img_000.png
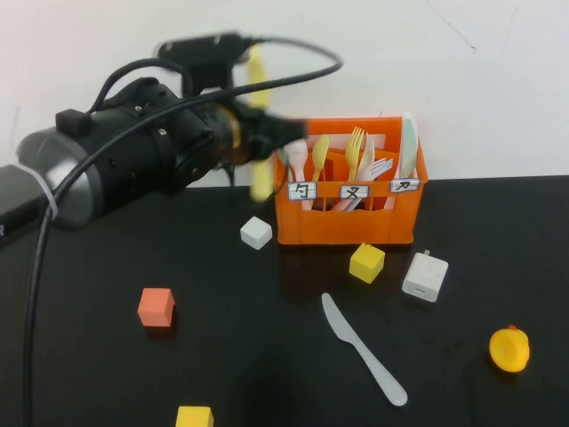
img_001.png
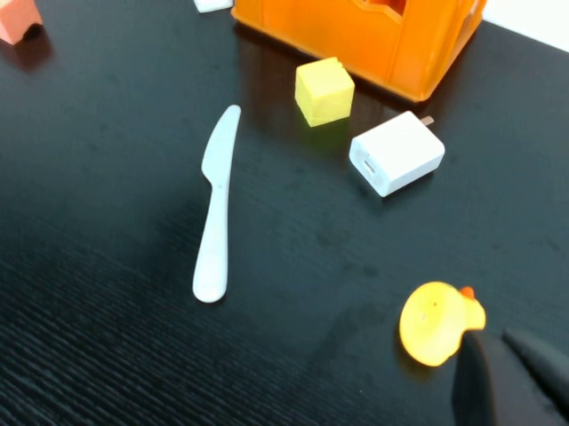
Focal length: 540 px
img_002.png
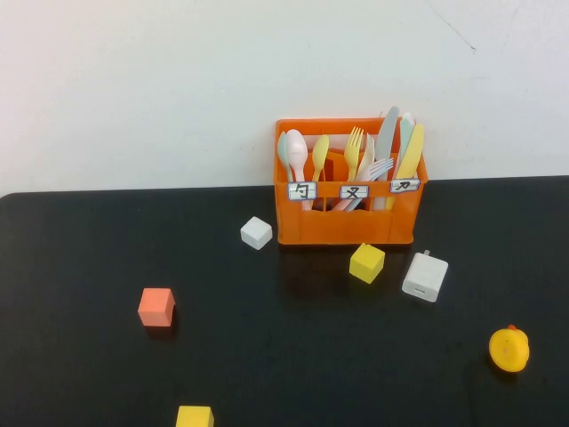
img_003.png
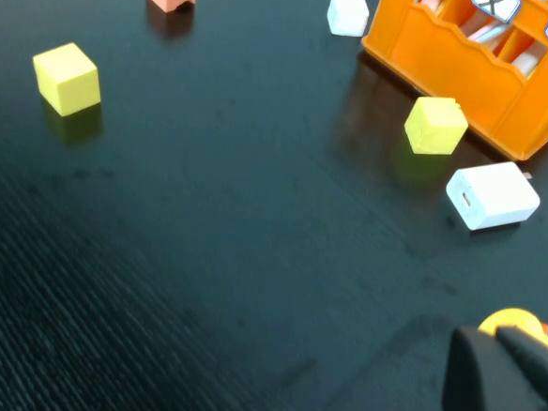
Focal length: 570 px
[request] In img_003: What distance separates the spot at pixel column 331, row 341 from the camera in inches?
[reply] 15.2 inches.
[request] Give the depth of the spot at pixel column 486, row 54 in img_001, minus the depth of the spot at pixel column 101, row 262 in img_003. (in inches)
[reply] 4.5 inches.
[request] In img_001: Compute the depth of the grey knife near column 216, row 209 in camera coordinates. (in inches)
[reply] 15.9 inches.
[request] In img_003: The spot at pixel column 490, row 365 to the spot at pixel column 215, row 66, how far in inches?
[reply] 18.6 inches.
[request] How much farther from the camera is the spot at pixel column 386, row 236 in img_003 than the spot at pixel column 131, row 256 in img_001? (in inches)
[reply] 2.6 inches.
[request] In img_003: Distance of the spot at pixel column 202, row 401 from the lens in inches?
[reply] 13.6 inches.
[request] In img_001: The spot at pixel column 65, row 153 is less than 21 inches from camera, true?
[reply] Yes.
